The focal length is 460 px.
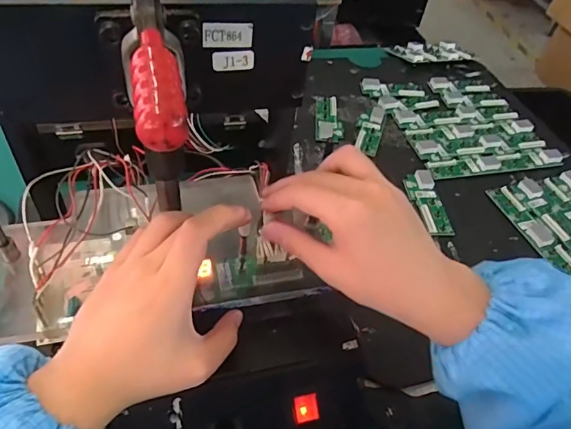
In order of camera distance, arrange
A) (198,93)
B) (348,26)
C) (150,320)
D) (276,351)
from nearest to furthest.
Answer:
(150,320) < (198,93) < (276,351) < (348,26)

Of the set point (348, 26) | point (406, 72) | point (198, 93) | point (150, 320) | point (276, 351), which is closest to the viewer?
point (150, 320)

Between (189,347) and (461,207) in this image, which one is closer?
(189,347)

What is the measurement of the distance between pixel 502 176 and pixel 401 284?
16.11 inches

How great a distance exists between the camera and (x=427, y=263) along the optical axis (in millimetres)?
287

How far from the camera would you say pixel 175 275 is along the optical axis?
10.49 inches

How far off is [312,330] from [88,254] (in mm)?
193

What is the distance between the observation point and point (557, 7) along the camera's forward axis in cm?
215.3

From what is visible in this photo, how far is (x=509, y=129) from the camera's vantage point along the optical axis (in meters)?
0.679

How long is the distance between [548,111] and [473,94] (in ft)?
1.632

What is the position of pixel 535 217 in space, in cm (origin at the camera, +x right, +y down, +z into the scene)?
(30.2, 0.4, 55.7)

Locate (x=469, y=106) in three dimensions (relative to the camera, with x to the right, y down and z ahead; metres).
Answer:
(0.282, -0.165, 0.708)

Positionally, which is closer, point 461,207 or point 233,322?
point 233,322

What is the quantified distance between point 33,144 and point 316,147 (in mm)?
368

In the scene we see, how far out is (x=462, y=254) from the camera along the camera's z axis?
51.4 cm

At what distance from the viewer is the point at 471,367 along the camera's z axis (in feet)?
0.884

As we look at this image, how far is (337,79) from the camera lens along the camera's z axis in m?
0.730

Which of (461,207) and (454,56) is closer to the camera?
(461,207)

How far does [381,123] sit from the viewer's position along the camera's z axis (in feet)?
2.159

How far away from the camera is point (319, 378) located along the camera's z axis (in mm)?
378

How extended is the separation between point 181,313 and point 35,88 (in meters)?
0.164

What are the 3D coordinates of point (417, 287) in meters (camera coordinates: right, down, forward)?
(0.081, 0.044, 0.281)

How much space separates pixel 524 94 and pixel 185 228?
3.651ft
